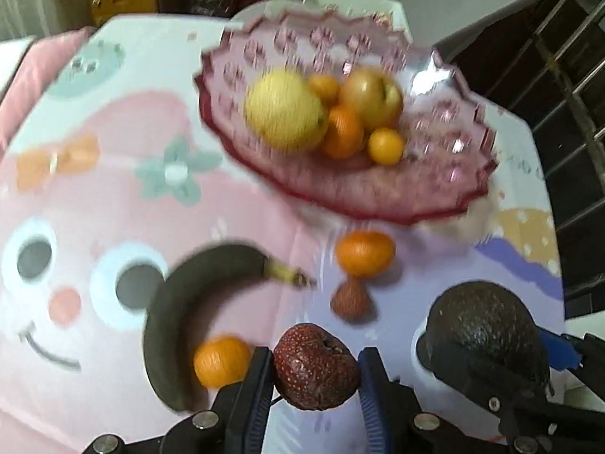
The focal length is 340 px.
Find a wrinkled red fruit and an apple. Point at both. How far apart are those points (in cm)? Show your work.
Wrinkled red fruit: at (316, 370), depth ≈ 10.5 cm
Apple: at (368, 91), depth ≈ 26.4 cm
Difference in the image plane ≈ 19.8 cm
Depth difference = 26.4 − 10.5 = 15.9 cm
Distance = √(difference in the image plane² + depth difference²) = √(19.8² + 15.9²) = 25.4 cm
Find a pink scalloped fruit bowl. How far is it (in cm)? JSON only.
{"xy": [447, 165], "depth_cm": 28.1}
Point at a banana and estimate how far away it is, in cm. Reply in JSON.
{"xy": [217, 266], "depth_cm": 22.5}
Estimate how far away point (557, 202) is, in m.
0.470
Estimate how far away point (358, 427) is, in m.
0.233
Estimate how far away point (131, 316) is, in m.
0.225
